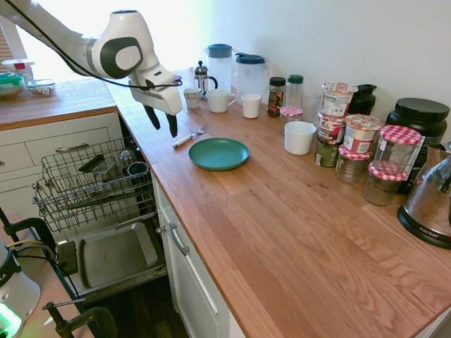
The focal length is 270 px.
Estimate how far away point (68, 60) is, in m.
0.642
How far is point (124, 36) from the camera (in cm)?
61.5
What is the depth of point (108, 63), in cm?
59.3
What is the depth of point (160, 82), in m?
0.687
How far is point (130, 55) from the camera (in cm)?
62.2
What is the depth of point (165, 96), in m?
0.704
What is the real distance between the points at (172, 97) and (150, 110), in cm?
15.5
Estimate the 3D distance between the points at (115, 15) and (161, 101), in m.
0.218
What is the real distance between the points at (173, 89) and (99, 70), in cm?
17.9
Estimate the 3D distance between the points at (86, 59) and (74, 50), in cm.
4.6
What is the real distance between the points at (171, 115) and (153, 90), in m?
0.092
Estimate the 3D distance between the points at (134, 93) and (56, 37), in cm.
25.5
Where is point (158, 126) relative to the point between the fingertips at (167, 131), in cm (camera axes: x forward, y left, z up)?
1.6, 3.3, 1.8
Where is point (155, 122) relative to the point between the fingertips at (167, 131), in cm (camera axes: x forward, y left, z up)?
0.3, 3.9, 2.8
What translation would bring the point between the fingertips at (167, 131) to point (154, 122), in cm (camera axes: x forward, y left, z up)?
0.0, 4.1, 2.9
